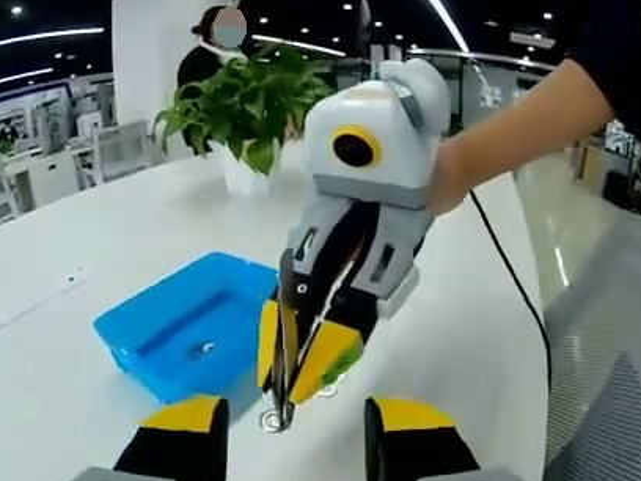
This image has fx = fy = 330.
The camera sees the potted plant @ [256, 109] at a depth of 56 cm.
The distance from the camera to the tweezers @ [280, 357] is 16 cm.
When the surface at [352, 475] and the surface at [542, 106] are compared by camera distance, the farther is the surface at [542, 106].
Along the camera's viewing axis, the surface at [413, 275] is 18 cm out.
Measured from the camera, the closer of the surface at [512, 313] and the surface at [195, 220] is the surface at [512, 313].
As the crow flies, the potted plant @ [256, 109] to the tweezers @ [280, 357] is 50 cm.
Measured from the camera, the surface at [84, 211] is 67 cm away.
